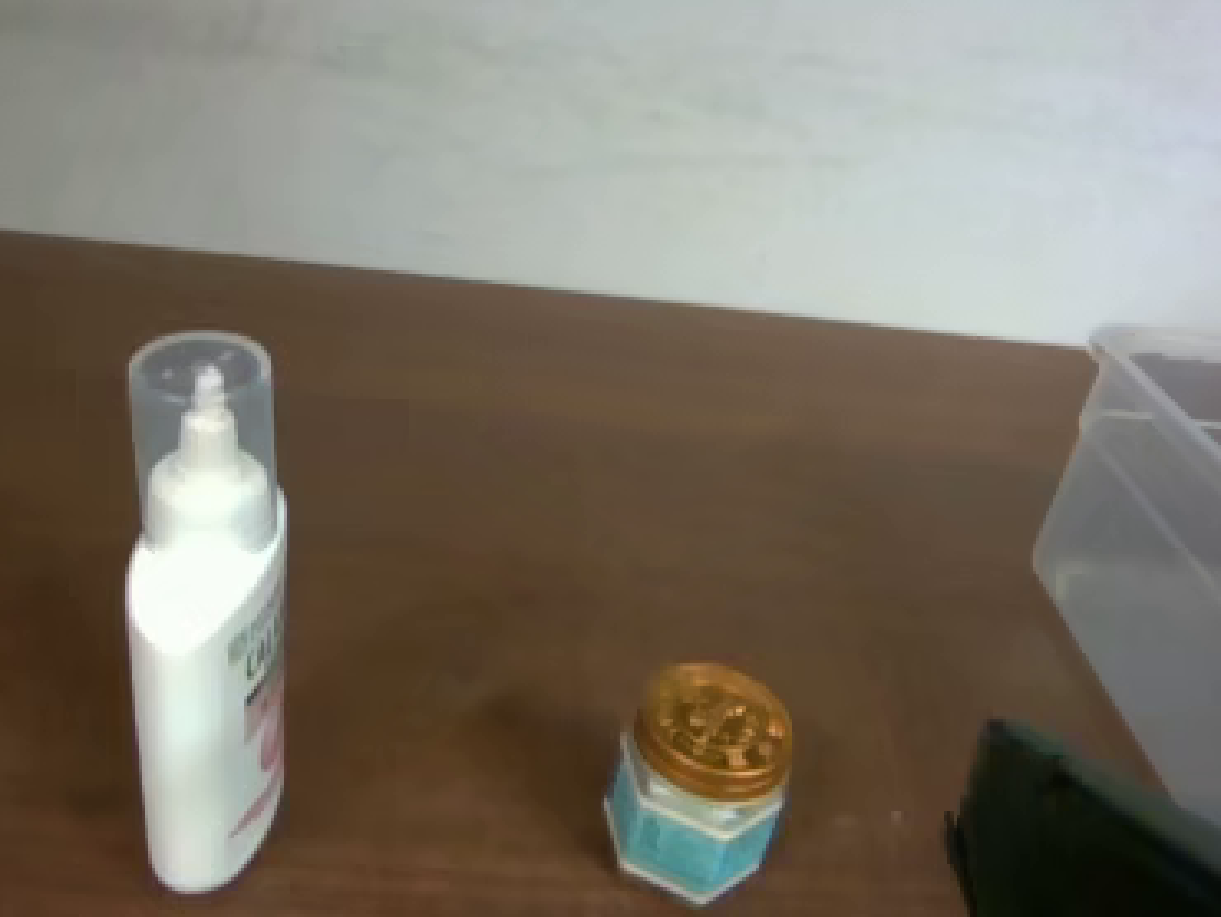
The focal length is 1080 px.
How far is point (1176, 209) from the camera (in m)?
0.589
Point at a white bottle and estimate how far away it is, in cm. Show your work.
Pixel: (209, 555)
Opposite edges: (129, 612), (281, 614)
Apparent span = √((281 − 129)² + (614 − 612)²) = 152 px
True span ≈ 3.4 cm
Distance = focal length × true span ÷ apparent span = 1080 × 3.4 ÷ 152 = 24.2 cm
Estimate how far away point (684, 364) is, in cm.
56.2
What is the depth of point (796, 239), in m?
0.612
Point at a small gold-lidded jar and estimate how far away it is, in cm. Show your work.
Pixel: (694, 803)
Opposite edges: (664, 886), (736, 670)
Apparent span = √((736 − 664)² + (886 − 670)²) = 228 px
True span ≈ 6.0 cm
Distance = focal length × true span ÷ apparent span = 1080 × 6.0 ÷ 228 = 28.4 cm
